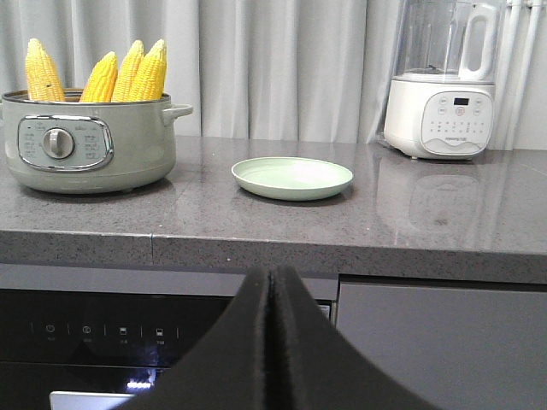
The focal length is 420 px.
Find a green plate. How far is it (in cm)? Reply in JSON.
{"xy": [292, 177], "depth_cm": 73.0}
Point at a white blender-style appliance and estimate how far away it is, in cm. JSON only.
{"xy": [443, 81], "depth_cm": 87.5}
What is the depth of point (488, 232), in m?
0.552
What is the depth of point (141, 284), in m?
0.526
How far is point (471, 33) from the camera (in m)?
0.881
